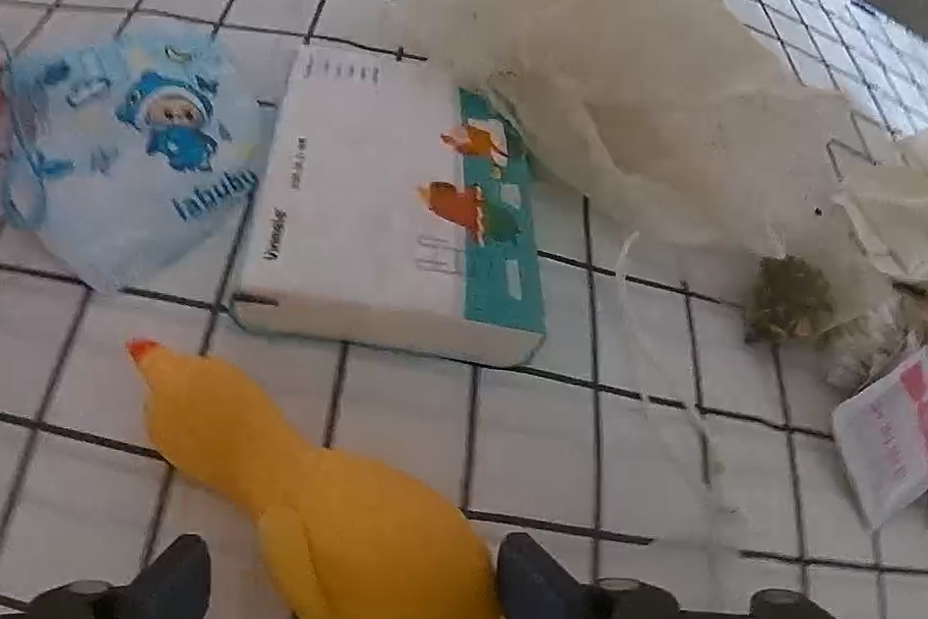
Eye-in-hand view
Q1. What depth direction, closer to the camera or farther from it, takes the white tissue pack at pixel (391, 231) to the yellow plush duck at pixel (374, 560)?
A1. Closer

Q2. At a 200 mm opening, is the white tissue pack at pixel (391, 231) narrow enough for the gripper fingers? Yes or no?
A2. Yes

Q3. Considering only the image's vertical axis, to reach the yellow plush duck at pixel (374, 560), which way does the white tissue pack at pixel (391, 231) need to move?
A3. Down

